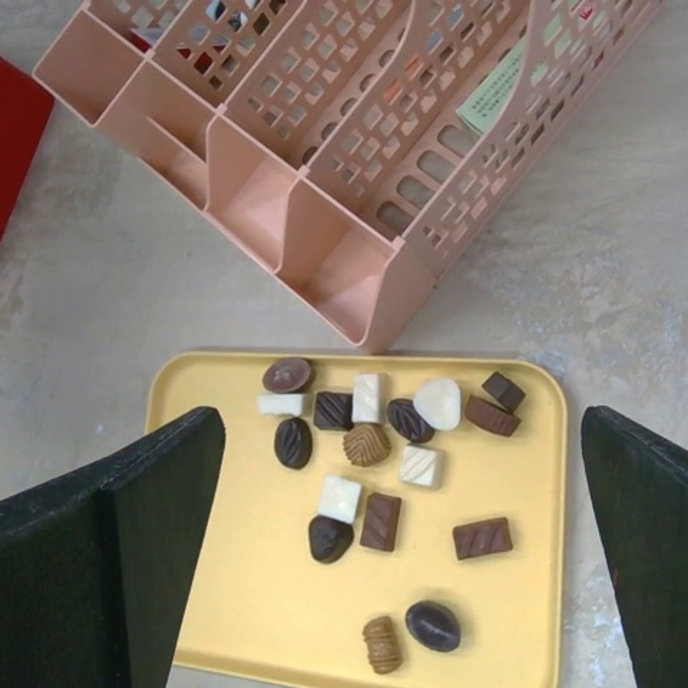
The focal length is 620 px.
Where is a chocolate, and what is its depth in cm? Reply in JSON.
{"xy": [366, 445], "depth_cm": 41.3}
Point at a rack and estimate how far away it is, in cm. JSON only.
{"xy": [360, 171], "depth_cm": 42.3}
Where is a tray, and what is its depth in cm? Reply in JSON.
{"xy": [245, 601], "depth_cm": 43.5}
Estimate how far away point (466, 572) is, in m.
0.397
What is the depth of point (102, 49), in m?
0.465
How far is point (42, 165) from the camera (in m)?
0.557
